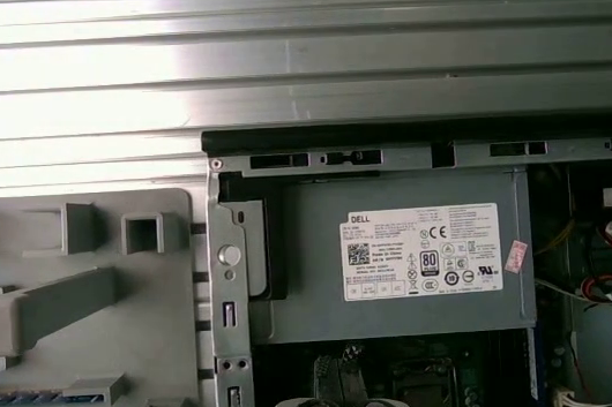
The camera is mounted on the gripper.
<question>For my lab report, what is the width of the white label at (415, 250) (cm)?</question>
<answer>4.1</answer>
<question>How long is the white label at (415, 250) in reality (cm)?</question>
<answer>7.7</answer>
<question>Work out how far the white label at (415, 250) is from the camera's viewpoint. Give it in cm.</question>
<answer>22.1</answer>
